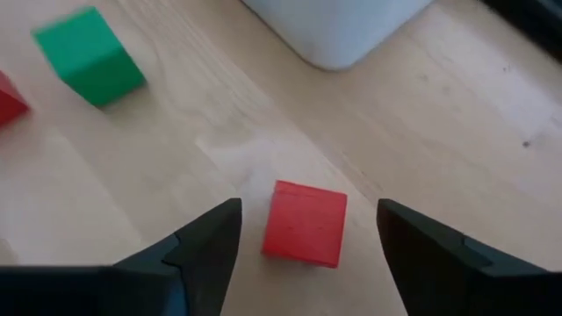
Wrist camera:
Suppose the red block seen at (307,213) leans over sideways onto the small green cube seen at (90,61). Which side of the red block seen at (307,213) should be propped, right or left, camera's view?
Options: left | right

left

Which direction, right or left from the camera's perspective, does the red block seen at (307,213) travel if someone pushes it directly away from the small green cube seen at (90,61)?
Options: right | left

right

